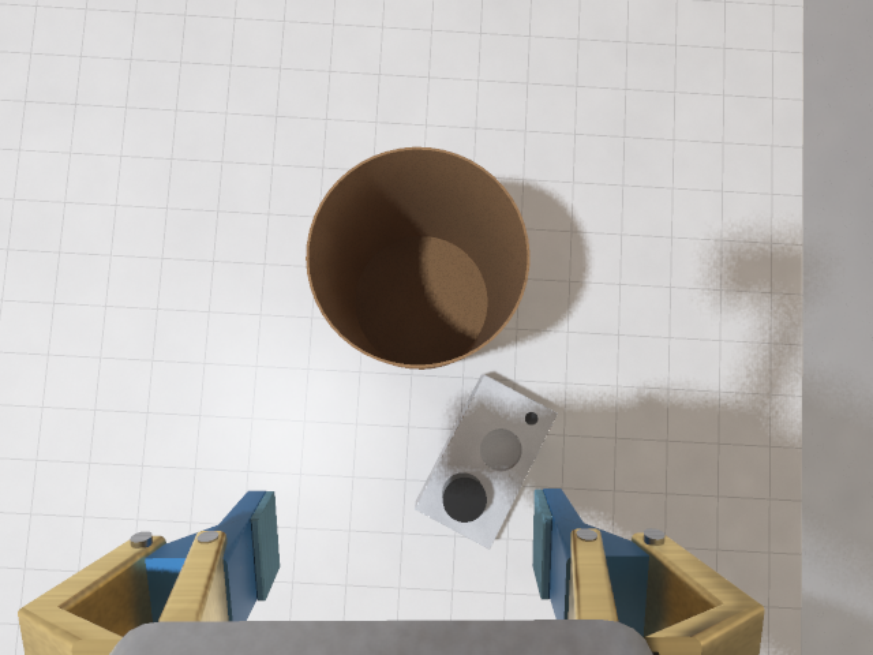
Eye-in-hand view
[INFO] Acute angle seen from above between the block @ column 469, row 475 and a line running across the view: 62°
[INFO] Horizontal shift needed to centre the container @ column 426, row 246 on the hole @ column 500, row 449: 10.8 cm
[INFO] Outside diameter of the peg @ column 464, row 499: 2.6 cm
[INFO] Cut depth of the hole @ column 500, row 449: 0.7 cm
